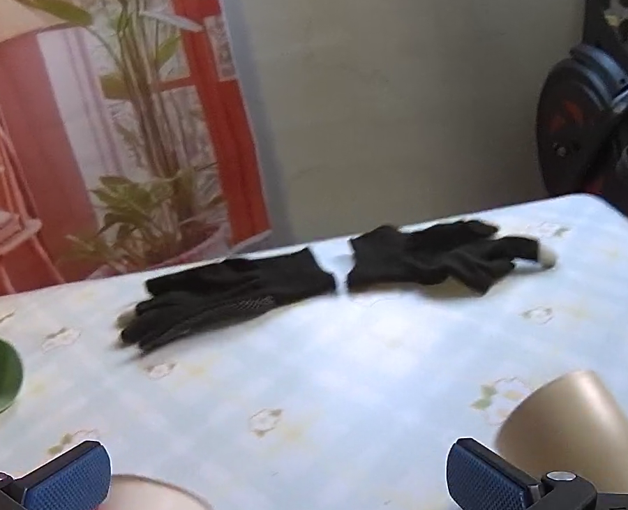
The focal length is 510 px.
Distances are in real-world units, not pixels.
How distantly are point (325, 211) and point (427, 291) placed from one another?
1093 millimetres

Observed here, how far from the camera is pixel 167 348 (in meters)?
0.427

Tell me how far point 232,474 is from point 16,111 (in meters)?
0.828

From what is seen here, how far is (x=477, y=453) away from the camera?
4.45 inches

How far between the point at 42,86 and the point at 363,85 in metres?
0.829

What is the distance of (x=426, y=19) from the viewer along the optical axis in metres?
1.289

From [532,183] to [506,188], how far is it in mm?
91

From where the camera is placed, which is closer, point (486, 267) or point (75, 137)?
point (486, 267)

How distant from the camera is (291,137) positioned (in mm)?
1410

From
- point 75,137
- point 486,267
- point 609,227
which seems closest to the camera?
point 486,267

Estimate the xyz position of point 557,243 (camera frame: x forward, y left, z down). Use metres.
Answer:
(0.473, -0.238, -0.017)

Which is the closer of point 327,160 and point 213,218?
point 213,218

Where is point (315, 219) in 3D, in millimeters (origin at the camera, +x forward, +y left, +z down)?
(1527, -3, -104)

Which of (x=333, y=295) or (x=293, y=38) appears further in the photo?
(x=293, y=38)

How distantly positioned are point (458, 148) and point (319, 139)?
0.403 meters

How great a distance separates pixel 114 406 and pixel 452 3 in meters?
1.317

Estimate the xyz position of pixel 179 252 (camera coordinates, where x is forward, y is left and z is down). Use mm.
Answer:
(1123, 293, -9)

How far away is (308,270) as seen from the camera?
48.0cm

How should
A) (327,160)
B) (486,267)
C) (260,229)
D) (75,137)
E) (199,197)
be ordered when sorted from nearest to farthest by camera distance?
(486,267) → (75,137) → (199,197) → (260,229) → (327,160)

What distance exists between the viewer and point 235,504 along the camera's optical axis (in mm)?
281

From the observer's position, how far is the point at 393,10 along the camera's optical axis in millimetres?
1274

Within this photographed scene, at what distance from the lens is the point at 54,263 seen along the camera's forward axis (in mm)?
962

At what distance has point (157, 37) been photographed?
94.9cm
